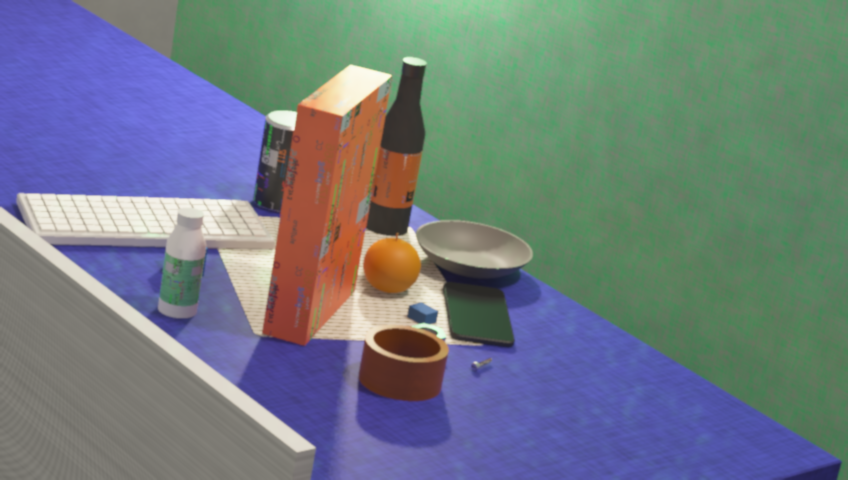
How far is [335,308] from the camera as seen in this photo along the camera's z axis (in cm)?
244.7

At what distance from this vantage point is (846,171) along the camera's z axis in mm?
2568

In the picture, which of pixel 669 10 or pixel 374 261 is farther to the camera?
pixel 669 10

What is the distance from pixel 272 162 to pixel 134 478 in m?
0.827

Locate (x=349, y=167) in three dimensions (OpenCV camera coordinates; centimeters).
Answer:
(-8.4, -8.2, 233.8)

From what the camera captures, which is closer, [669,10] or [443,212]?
[669,10]

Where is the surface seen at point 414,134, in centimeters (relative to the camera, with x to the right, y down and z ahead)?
(-1.2, -13.5, 266.6)

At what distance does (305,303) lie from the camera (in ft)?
7.662

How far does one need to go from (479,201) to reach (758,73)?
0.579 meters

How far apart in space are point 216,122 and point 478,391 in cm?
85.1

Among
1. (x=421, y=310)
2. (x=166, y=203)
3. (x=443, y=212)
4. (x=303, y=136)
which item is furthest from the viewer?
(x=443, y=212)

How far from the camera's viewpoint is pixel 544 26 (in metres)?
2.948

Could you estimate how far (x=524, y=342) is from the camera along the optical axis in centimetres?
247.0

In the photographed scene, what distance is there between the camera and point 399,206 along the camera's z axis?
2699mm

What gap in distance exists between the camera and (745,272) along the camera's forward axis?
2.712 m

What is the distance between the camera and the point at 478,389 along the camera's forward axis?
2.327m

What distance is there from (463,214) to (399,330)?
81.5 cm
